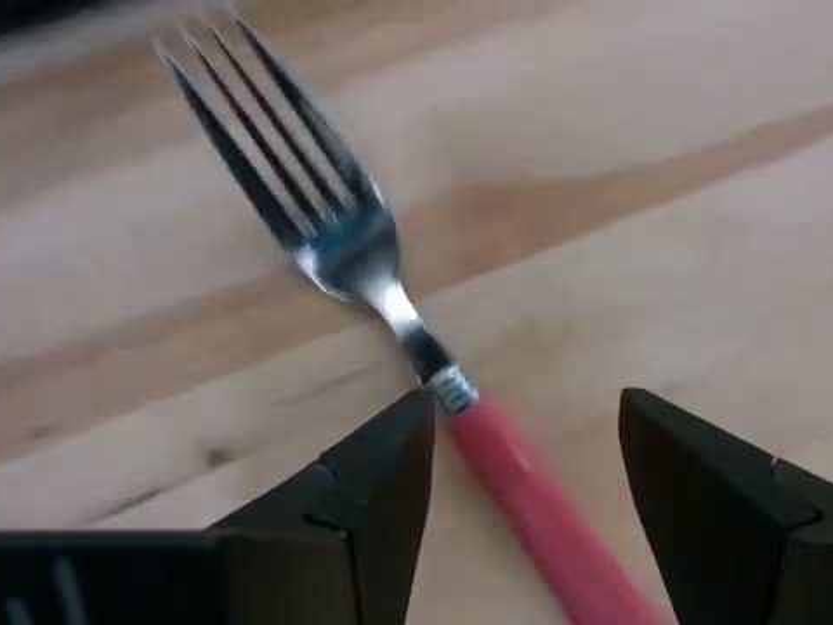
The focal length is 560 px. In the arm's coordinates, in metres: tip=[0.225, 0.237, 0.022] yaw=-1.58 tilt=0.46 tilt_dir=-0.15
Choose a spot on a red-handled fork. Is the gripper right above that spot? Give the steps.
Red-handled fork: at (514, 478)
Where the gripper would land: (514, 406)
Offset right in the picture ~ -0.001 m
Offset up in the picture ~ -0.017 m
Picture right, in the arm's axes = (cos(yaw), sin(yaw)) = (cos(-1.58), sin(-1.58)) = (-0.009, -1.000)
Picture up, in the arm's axes = (-sin(yaw), cos(yaw)) = (1.000, -0.009)
Move = offset right * picture right + offset up * picture up = -0.001 * (-0.009, -1.000) + (-0.017) * (1.000, -0.009) = (-0.017, 0.001) m
Target = tip + move = (0.225, 0.237) + (-0.017, 0.001) = (0.208, 0.238) m
Length of the move = sqrt((-0.017)**2 + 0.001**2) = 0.017 m
Lined up (within 0.02 m)? 0.017 < 0.02, so yes
